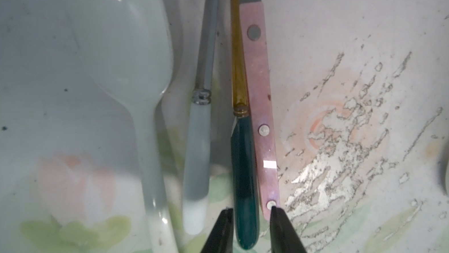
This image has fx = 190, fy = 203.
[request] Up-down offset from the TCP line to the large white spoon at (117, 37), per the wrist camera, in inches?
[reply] up by 3 inches
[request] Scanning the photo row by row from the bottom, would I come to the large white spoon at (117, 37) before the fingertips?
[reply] no
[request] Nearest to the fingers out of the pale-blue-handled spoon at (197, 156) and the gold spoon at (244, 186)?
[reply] the gold spoon
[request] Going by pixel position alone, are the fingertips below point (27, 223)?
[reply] no
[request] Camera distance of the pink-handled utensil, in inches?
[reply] 4 inches
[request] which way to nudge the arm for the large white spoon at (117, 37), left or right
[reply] left
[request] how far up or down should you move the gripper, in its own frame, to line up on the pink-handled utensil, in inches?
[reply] up by 2 inches
